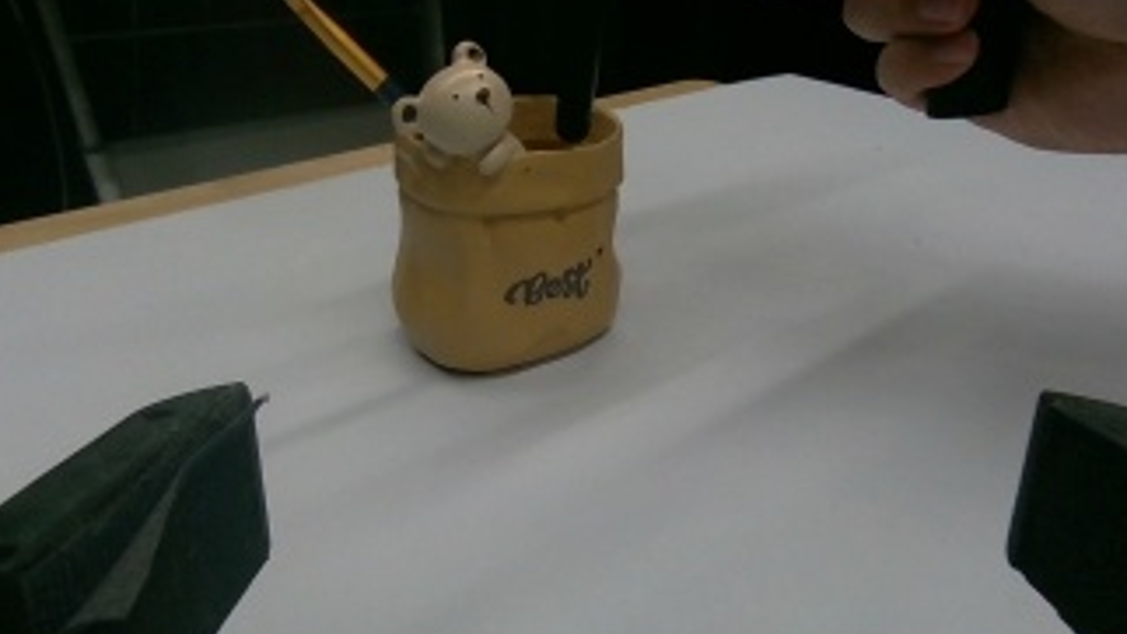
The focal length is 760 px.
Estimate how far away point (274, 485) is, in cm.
22.1
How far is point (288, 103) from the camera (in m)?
1.68
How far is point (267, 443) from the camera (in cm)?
23.6
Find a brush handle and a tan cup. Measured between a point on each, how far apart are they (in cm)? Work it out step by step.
Brush handle: at (974, 96), depth ≈ 23.8 cm
Tan cup: at (505, 281), depth ≈ 24.7 cm
Offset in the image plane ≈ 15.9 cm
Depth offset = 24.7 - 23.8 = 0.9 cm
Distance = √(offset in the image plane² + depth offset²) = √(15.9² + 0.9²) = 15.9 cm
